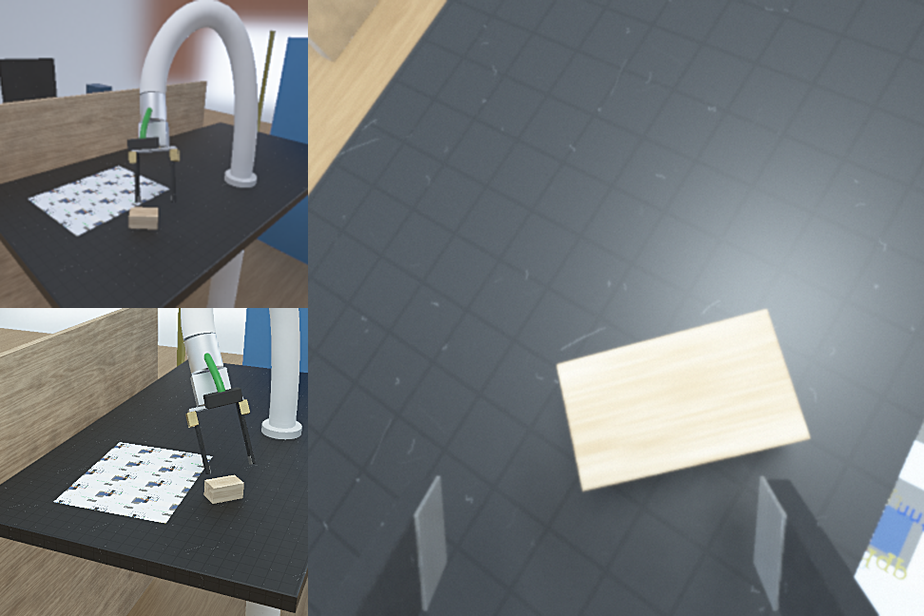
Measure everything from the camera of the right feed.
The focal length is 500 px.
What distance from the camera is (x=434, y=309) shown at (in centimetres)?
18.8

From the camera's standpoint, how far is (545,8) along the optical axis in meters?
0.21

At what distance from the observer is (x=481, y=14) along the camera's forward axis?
0.22m

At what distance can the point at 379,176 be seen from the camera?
207 mm

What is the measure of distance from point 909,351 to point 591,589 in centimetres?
12.4

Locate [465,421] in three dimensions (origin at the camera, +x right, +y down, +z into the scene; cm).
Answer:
(-5.4, 4.0, 17.6)

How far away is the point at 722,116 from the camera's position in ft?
0.62

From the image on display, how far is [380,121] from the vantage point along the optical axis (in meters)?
0.21

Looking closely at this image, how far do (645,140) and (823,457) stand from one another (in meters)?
0.13

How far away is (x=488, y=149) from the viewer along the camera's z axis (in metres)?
0.20

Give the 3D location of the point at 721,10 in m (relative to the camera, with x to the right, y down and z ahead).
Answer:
(0.042, -0.118, 0.199)

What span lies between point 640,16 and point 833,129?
9.1cm

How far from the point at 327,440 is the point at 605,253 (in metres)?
0.12

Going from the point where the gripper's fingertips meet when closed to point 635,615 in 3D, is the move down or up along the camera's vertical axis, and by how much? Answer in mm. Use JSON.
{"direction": "down", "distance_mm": 42}

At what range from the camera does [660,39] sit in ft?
0.66

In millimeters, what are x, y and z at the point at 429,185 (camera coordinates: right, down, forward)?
(-76, -50, 202)

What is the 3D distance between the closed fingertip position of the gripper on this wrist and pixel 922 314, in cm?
11.8

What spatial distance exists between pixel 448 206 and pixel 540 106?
0.06m

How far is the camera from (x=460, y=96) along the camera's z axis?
0.688ft

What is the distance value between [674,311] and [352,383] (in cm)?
12.4
